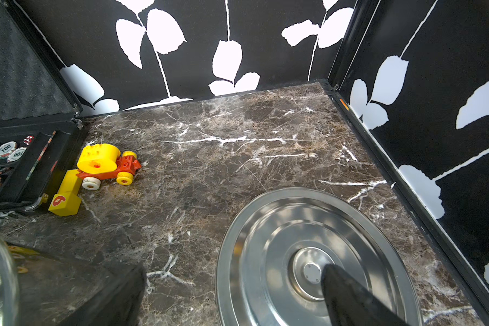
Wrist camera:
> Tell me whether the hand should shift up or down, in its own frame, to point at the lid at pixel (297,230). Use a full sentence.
In the gripper frame, the vertical direction toward the lid at pixel (297,230) is down.
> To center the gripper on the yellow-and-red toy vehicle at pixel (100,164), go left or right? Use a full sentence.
With respect to the fingers, the yellow-and-red toy vehicle at pixel (100,164) is located on the left.
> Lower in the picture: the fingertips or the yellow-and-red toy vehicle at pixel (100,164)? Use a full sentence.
In the picture, the fingertips appear lower than the yellow-and-red toy vehicle at pixel (100,164).
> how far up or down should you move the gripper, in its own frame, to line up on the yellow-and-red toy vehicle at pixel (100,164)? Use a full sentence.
In the gripper's own frame, the vertical correction needed to align with the yellow-and-red toy vehicle at pixel (100,164) is 5.2 centimeters down.
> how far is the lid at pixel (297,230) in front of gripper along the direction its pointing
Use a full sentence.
The approach depth from the fingertips to the lid at pixel (297,230) is about 14.6 centimeters.
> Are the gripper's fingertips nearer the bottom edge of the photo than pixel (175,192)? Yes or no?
Yes.
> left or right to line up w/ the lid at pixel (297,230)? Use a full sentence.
Measured against the claw, the lid at pixel (297,230) lies right.
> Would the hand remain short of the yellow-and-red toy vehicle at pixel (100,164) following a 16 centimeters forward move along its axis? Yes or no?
Yes.
